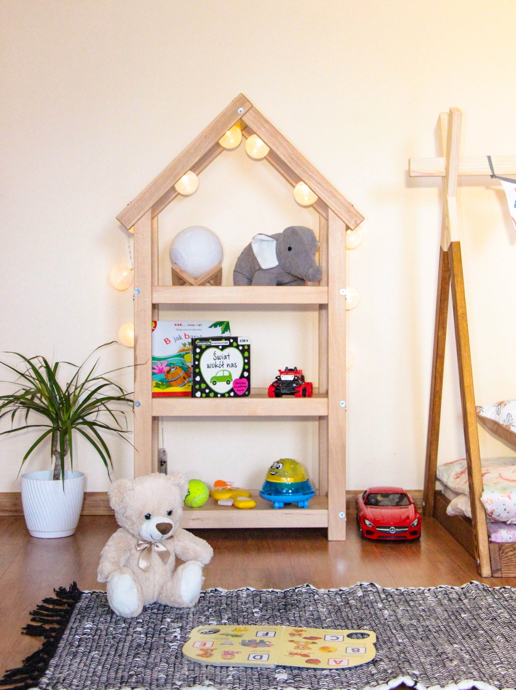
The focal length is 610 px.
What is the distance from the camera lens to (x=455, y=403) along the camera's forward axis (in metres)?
2.33

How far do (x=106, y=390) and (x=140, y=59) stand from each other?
124cm

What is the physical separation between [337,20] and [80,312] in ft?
4.77

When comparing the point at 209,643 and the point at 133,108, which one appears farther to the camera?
the point at 133,108

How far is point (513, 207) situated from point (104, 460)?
1.49 metres

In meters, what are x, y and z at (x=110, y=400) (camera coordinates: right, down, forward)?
(-0.54, 0.21, 2.25)

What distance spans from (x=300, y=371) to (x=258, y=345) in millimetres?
298

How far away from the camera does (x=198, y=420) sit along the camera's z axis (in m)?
2.30

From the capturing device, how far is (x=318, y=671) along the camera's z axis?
1163 mm

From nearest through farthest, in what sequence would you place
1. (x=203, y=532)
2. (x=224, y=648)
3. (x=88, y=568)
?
(x=224, y=648) < (x=88, y=568) < (x=203, y=532)

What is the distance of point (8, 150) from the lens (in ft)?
7.45

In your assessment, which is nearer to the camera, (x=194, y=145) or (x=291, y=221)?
(x=194, y=145)

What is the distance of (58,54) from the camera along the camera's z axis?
226cm

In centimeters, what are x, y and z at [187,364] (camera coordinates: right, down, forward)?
(-25, 7, 214)

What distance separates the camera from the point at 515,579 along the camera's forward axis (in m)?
1.62

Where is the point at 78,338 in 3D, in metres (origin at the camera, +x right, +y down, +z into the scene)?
(-0.67, -0.02, 2.29)

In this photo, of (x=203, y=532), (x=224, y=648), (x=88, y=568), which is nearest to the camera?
(x=224, y=648)

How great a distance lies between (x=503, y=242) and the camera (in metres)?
2.34

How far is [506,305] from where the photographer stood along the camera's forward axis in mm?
2338

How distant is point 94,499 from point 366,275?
132 cm

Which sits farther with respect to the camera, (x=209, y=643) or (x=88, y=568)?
(x=88, y=568)

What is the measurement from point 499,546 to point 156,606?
3.01 ft

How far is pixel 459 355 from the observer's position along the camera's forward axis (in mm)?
1797
